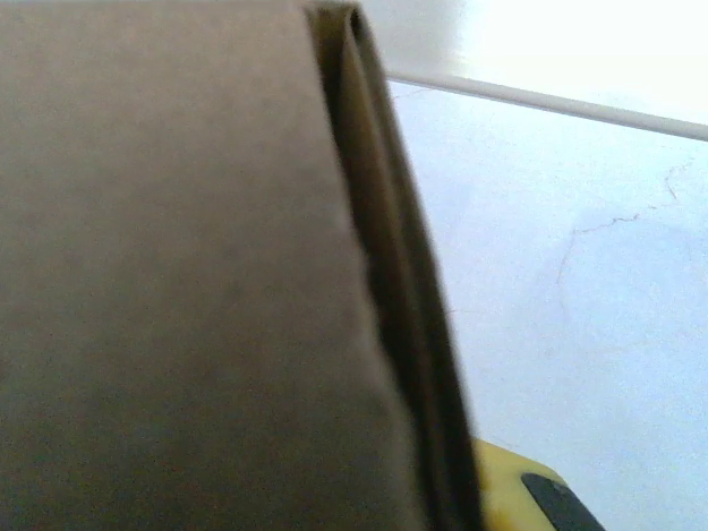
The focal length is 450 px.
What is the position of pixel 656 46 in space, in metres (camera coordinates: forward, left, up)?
(0.352, -0.240, 0.174)

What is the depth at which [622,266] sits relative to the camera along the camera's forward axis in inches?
10.61

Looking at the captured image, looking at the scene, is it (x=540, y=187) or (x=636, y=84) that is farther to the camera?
(x=636, y=84)

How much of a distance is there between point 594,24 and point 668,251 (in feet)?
0.624

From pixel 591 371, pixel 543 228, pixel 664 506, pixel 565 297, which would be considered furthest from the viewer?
pixel 543 228

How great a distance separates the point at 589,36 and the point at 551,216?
174 millimetres

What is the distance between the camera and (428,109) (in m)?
0.344

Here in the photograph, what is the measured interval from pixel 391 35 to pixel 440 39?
4.1 cm

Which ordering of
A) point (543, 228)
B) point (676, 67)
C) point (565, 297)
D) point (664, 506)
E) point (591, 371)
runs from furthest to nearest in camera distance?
point (676, 67), point (543, 228), point (565, 297), point (591, 371), point (664, 506)

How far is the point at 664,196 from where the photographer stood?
0.318 meters

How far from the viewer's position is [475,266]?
0.831ft

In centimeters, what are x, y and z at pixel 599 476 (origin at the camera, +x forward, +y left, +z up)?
(19.0, -10.6, -9.1)

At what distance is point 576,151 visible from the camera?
0.338m

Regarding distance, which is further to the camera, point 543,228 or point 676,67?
point 676,67

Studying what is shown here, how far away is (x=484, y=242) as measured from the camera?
0.266 m

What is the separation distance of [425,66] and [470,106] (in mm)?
65

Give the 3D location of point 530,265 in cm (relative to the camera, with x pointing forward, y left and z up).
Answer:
(26.0, -10.3, 0.0)

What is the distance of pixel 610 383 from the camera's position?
0.219 metres

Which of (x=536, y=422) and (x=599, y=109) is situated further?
(x=599, y=109)

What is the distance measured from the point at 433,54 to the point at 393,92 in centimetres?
6.3

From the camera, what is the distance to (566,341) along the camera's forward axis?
0.757ft

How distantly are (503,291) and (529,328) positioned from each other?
0.025m

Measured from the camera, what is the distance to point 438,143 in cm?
32.0
